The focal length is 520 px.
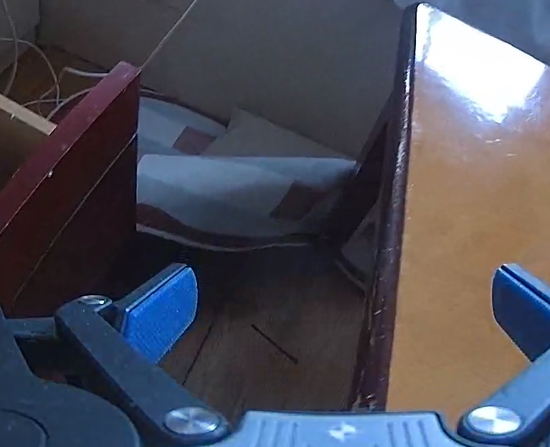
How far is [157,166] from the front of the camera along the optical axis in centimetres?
56.2

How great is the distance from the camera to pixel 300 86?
789mm

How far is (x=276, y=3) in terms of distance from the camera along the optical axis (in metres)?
0.702

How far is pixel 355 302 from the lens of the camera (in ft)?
2.391

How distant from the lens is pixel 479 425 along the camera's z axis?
6.5 centimetres

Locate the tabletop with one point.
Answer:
[508,173]

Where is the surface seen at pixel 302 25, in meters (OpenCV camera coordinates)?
(0.036, -0.287, 0.714)

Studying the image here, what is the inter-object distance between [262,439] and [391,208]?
0.831 feet

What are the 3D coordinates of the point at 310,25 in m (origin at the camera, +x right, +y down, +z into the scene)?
(0.048, -0.286, 0.712)

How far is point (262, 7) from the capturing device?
0.714 meters

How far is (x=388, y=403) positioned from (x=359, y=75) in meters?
0.610

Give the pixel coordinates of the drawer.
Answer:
(72, 173)

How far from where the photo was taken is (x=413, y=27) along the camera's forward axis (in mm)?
441

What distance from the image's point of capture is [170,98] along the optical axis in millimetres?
882
